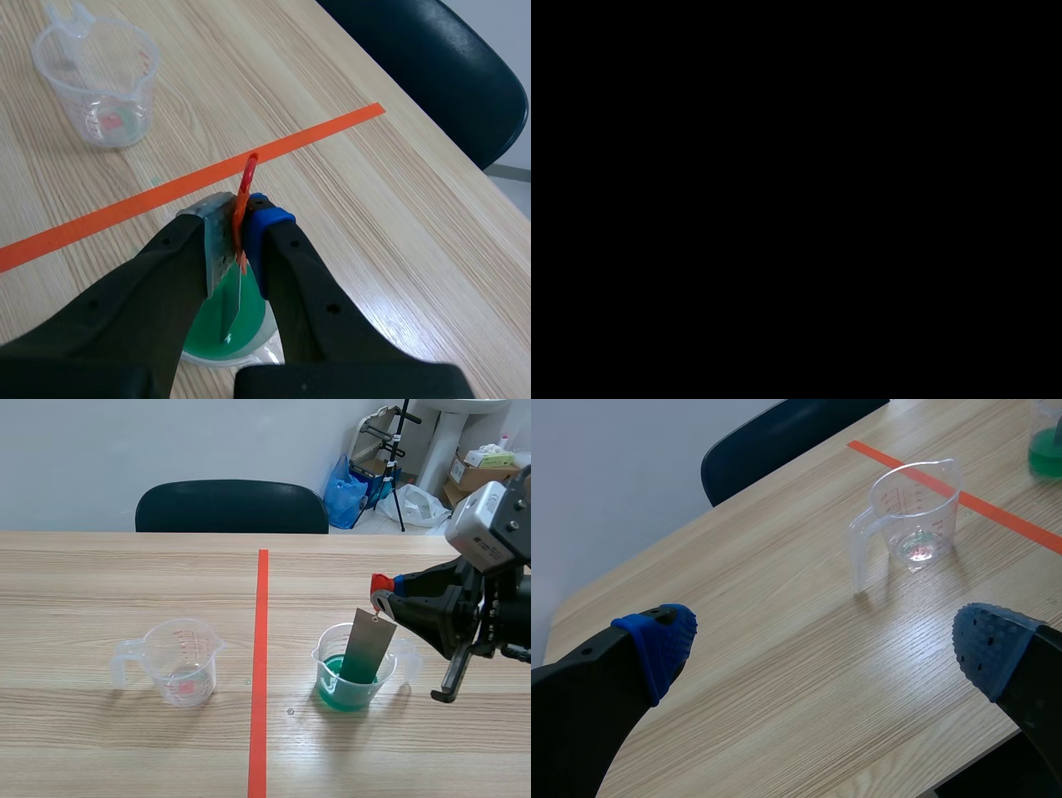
<question>When you look at this photo, can you tell me which of the two, the surface at (x=836, y=468) or the surface at (x=941, y=528), is positioned farther away from the camera that took it?</question>
<answer>The surface at (x=836, y=468)</answer>
<question>How far from the camera would you say the surface at (x=557, y=555) is?</question>
<answer>62.3 centimetres</answer>
<question>What is the distance between the camera and the surface at (x=535, y=479)?</question>
<answer>57.4 centimetres</answer>
<question>Give me the depth of the surface at (x=589, y=651).</question>
<answer>7.8 centimetres</answer>
<question>am i right that the surface at (x=1028, y=785) is further from camera than the surface at (x=1014, y=708)
Write 1 for yes and 0 for no.</question>
<answer>1</answer>
<question>How far does the surface at (x=589, y=651) sit from the surface at (x=941, y=528)?</question>
<answer>33.2 centimetres</answer>
